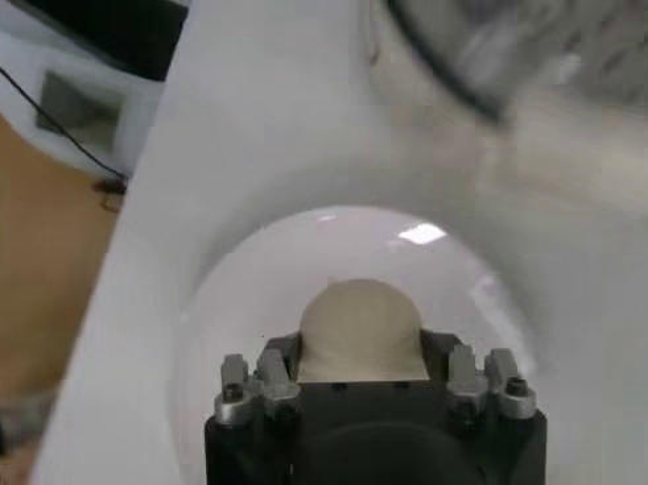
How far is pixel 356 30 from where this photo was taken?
0.410m

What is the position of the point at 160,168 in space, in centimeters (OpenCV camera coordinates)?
(-14.8, -6.8, 40.6)

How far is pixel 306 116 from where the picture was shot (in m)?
0.407

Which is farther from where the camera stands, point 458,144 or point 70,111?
point 70,111

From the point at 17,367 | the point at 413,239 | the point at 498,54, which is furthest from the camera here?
the point at 17,367

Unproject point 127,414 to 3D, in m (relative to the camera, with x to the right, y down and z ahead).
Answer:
(-0.174, 0.153, 0.393)

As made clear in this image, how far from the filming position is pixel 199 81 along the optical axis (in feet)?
1.343

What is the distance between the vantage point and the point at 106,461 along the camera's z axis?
0.390 metres

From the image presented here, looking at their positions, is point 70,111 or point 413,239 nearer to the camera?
point 413,239

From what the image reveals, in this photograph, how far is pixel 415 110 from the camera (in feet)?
1.328

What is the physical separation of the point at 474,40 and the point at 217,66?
24.6cm

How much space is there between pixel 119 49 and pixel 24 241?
61.1 cm

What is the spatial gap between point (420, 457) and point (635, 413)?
1.288 ft

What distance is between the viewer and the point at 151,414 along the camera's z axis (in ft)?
1.288

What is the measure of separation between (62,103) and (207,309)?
855 millimetres

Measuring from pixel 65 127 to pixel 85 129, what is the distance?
45 millimetres

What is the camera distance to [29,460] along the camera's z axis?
1143mm

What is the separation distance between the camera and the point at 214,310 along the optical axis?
0.376m

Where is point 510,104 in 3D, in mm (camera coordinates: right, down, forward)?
(90, -66, 205)

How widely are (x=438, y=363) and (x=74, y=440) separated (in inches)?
13.80

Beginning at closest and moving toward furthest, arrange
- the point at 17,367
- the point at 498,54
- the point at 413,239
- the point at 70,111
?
the point at 498,54, the point at 413,239, the point at 70,111, the point at 17,367

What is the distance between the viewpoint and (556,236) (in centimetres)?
39.9

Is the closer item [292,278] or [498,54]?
[498,54]
